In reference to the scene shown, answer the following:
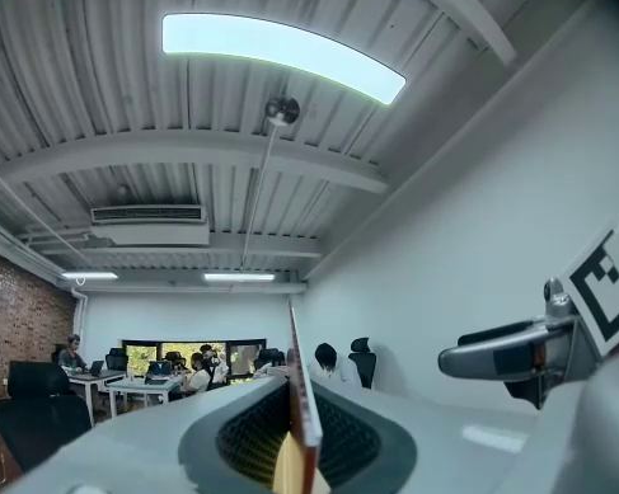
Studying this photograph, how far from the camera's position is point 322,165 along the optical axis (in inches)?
65.16

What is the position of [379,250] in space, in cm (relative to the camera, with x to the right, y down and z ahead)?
(81.9, 3.2, 223.6)

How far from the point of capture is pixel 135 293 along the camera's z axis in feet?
10.15

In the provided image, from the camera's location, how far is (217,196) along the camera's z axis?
2.11 m

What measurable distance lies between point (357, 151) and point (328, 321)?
252.4 cm

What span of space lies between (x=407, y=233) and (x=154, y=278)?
14.803 ft

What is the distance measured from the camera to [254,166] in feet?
5.04

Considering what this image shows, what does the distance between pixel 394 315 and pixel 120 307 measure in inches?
199.49

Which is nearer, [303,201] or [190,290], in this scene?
[303,201]

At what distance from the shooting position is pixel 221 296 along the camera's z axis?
389.5cm

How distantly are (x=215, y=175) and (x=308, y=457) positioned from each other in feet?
7.29

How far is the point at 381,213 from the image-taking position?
7.363 ft

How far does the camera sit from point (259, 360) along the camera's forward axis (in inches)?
96.48

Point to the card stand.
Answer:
(299,398)

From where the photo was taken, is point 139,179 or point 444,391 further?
point 139,179

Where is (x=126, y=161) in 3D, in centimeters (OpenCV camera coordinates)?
(-142.3, -76.2, 112.5)

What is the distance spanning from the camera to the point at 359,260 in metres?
2.56

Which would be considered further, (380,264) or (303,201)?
(303,201)
